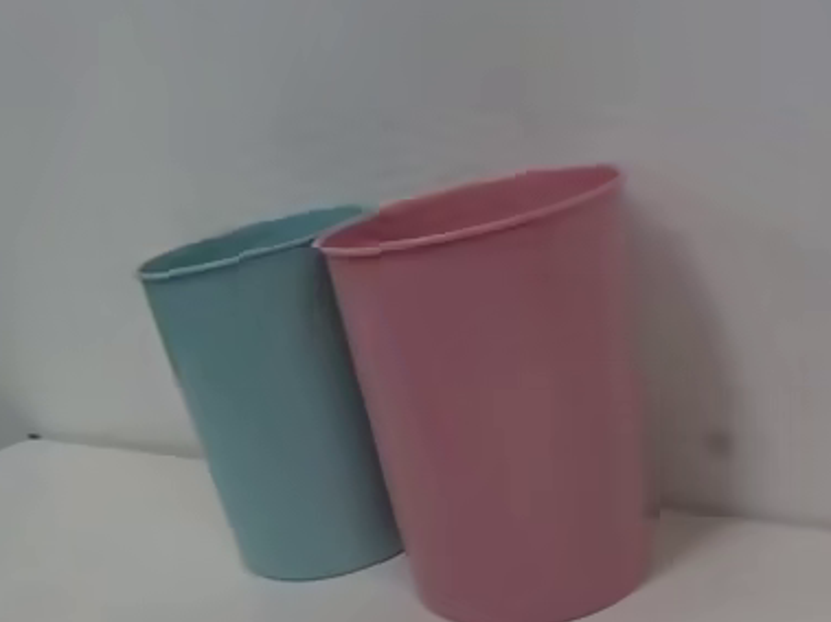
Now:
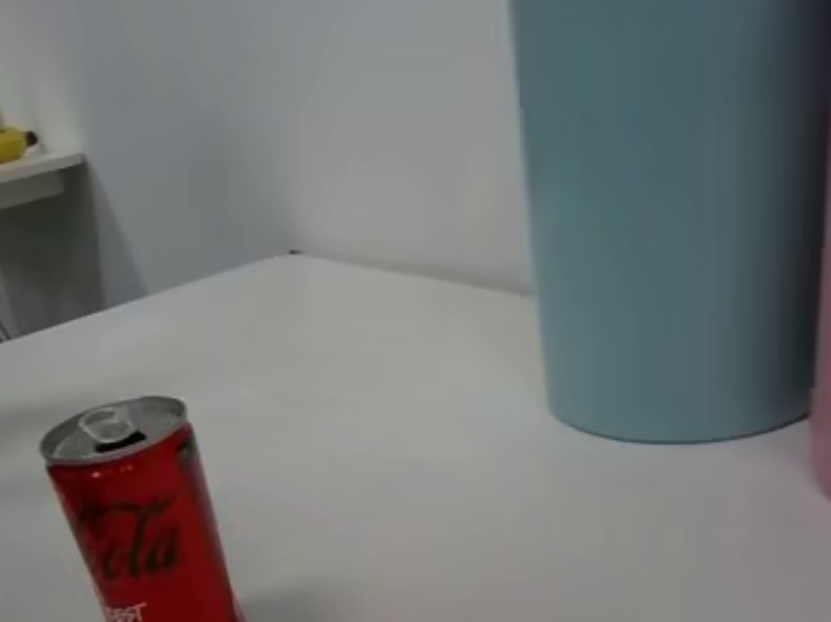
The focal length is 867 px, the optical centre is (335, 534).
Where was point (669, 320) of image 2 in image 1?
[300, 496]
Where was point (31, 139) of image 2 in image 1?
out of view
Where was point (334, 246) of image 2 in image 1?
[65, 428]
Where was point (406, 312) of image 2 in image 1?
[131, 487]
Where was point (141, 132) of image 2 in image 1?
out of view
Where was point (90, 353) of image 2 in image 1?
out of view
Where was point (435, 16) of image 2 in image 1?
[110, 253]
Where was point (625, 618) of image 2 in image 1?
out of view
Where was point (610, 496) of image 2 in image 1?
out of view
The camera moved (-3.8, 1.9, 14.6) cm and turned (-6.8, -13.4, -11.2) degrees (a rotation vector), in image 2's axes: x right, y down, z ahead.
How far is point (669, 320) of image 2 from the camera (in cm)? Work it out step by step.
In image 1: (300, 496)
Lens distortion: small
Corrected for the turn = (300, 496) rotated by (6.8, 13.4, 11.2) degrees = (523, 404)
Parallax in x = 523 - 669 = -146 px
Pixels from centre = 523 - 335 = 188 px
Depth = (focal length × move right - pixels from centre × move ahead) / parallax = (867 × (-3.8) - 188 × 14.6) / (-146) = (-3294.6 - 2744.8) / (-146) = -6039.4 / (-146) = 41.4 cm
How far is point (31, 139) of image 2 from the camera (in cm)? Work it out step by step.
In image 1: out of view, so can't triangulate
Depth by eye ≈ 179.3 cm
